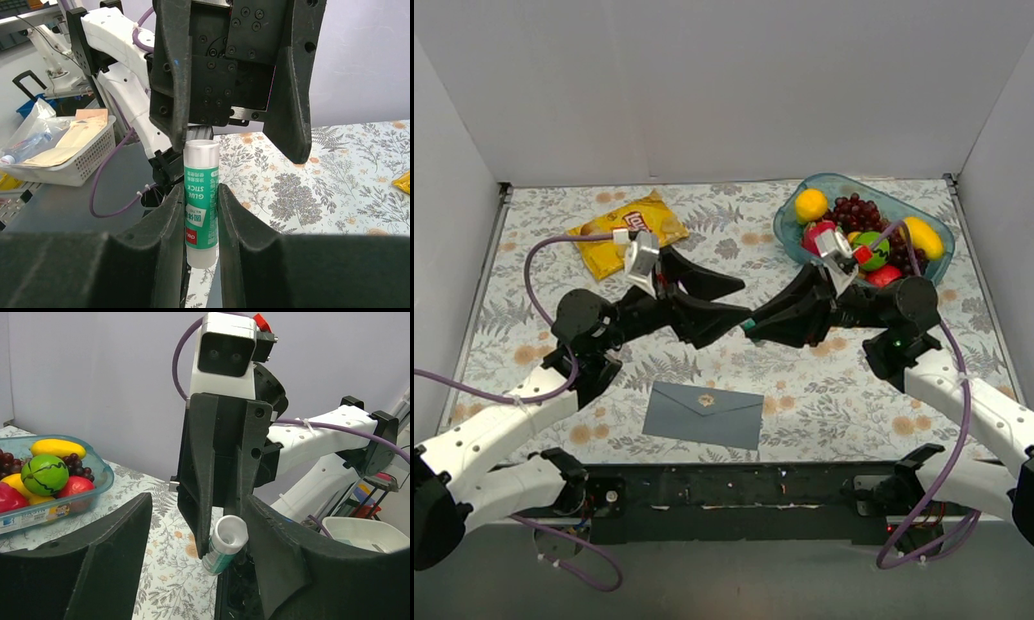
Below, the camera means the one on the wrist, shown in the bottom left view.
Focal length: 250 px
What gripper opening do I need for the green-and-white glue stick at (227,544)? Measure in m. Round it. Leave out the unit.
0.02
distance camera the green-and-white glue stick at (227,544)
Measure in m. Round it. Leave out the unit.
0.15
